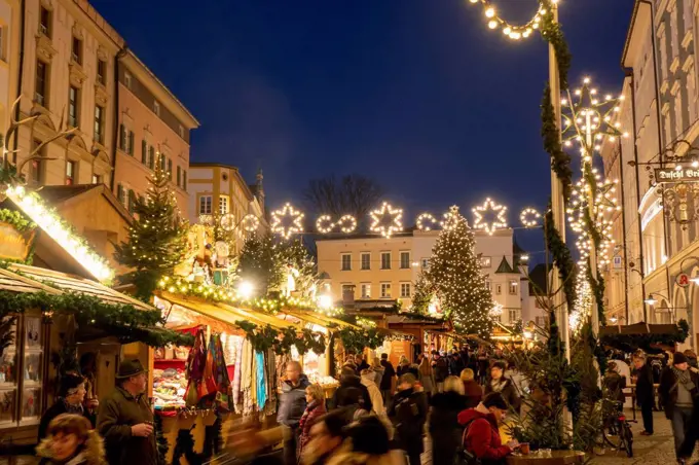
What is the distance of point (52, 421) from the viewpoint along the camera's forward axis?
18.1 ft

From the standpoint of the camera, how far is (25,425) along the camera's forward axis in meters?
10.2

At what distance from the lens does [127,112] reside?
34.1 m

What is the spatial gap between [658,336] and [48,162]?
747 inches

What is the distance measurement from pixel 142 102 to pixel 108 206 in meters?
15.6

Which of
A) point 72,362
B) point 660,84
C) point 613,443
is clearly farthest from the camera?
point 660,84

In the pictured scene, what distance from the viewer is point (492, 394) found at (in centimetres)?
859

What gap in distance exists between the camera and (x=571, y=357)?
495 inches

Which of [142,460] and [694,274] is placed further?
[694,274]

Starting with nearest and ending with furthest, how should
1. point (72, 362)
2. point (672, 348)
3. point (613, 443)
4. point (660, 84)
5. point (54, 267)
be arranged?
point (72, 362), point (54, 267), point (613, 443), point (672, 348), point (660, 84)

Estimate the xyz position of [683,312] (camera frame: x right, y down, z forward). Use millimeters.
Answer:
(12912, 3084, 32875)

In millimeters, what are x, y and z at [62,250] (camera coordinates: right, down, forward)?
(-4271, 267, 12625)

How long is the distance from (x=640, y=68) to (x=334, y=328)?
30.3 m

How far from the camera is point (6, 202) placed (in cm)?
1133

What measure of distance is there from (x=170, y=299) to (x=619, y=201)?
1763 inches

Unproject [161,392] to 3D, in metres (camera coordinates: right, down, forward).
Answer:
(-3.01, 2.57, 13.64)

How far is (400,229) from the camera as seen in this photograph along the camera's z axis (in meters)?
30.3

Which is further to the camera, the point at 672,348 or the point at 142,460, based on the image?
the point at 672,348

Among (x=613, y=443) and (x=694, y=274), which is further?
(x=694, y=274)

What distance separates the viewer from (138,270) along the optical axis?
14562 mm

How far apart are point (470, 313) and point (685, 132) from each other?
3242 cm

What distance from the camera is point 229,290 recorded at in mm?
18422

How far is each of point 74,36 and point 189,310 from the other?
61.3 feet
